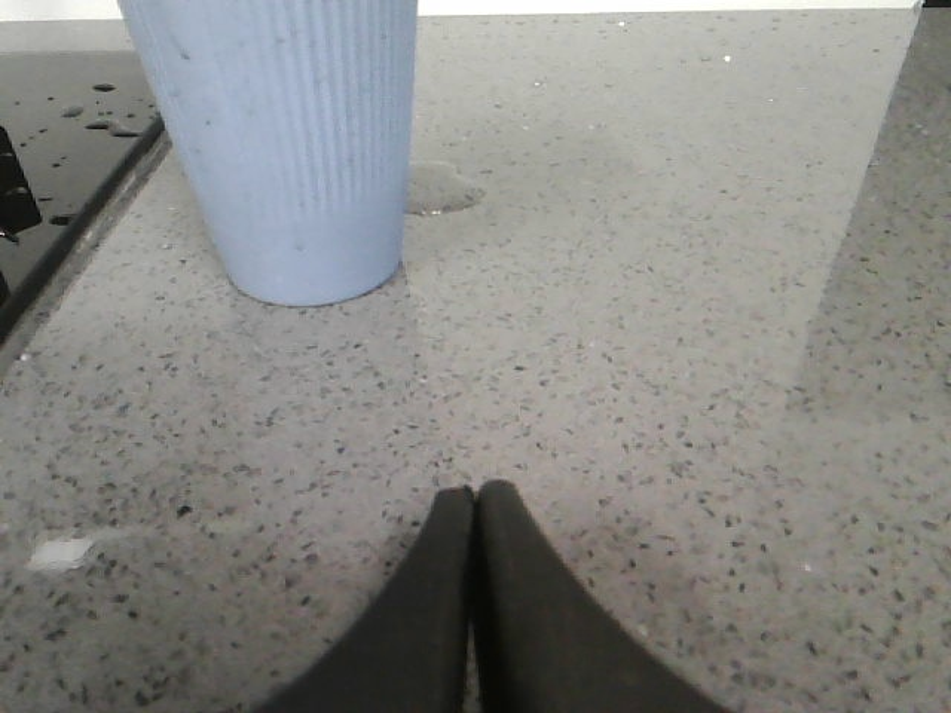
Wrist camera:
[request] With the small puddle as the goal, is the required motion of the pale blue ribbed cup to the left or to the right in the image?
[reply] right
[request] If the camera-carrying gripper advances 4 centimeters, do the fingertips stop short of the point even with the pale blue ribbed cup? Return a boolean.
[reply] True
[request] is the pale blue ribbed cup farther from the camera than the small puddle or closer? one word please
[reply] closer
